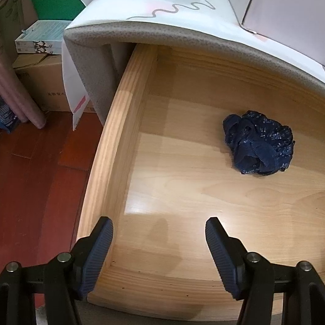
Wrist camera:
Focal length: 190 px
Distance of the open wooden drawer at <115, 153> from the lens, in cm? 13.7 cm.
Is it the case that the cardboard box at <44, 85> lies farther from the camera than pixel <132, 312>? Yes.
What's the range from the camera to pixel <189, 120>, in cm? 23.2 cm.
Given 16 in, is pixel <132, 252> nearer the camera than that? Yes.
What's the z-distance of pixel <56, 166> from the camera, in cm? 53.7 cm.
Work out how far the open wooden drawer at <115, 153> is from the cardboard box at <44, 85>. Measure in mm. 487 mm.
